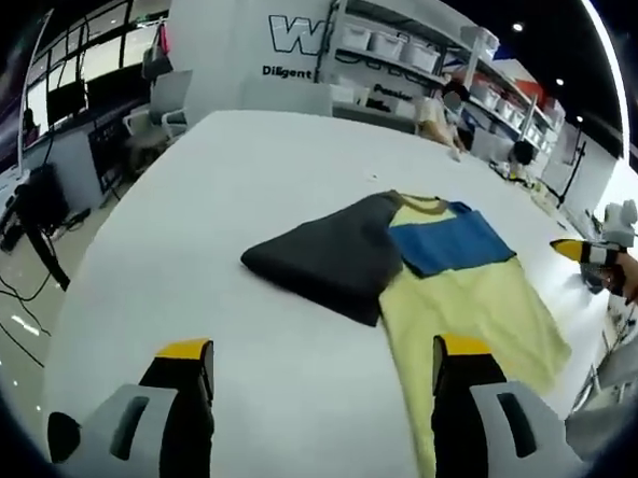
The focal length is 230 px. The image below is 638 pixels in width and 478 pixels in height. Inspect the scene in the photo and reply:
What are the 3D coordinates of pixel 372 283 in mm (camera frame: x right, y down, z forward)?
(54, 45, 225)

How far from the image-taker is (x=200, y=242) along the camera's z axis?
0.248m

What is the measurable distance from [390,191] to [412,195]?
0.057 m

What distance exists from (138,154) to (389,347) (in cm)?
226.9

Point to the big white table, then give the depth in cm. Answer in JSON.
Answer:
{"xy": [188, 228], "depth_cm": 26.1}

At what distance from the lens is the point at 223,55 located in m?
1.598

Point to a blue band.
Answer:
(452, 241)

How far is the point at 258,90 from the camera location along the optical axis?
842 mm

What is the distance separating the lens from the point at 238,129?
59.0cm

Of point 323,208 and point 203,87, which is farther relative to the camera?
point 203,87

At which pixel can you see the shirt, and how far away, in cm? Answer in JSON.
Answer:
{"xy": [425, 271], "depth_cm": 26.4}

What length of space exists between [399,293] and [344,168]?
0.321 metres

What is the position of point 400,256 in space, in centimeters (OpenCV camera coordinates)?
(10.2, 2.2, 27.3)

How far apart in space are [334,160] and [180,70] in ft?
7.436

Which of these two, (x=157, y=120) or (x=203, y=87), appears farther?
(x=203, y=87)

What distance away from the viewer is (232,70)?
176.5 centimetres

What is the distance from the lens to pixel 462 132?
2254mm

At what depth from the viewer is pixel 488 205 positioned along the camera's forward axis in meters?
0.528

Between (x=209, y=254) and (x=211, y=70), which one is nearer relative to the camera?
(x=209, y=254)

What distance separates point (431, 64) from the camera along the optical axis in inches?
59.02
